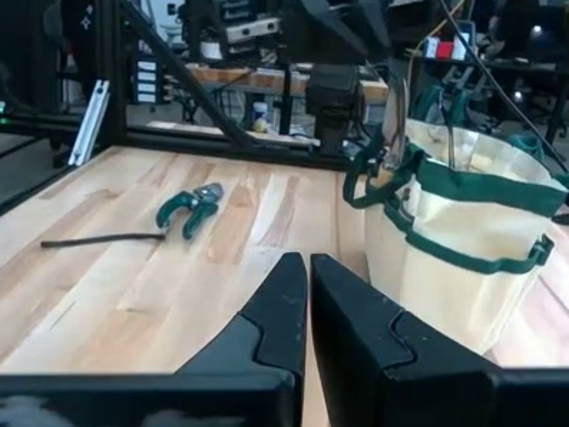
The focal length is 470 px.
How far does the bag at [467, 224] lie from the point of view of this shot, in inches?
11.1 in
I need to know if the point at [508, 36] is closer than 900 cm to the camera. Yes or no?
yes
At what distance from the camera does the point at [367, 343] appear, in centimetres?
6.8 cm
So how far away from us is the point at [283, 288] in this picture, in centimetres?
8.5 cm
